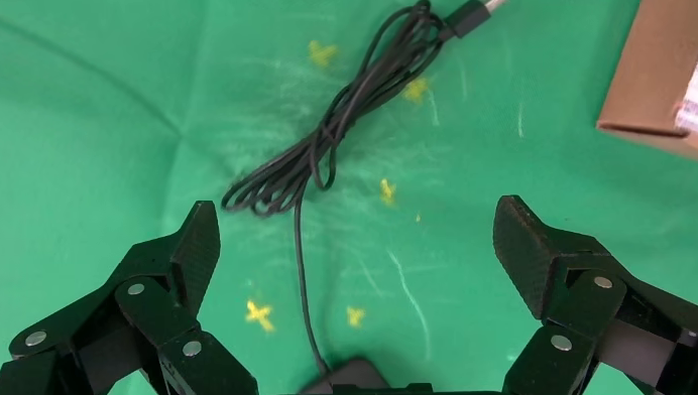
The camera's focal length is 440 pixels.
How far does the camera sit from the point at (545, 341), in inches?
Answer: 3.3
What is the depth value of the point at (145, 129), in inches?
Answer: 8.8
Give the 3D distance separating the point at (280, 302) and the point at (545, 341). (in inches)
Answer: 8.1
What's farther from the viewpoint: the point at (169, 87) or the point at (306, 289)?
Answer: point at (306, 289)
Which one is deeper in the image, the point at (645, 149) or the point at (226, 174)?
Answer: point at (645, 149)
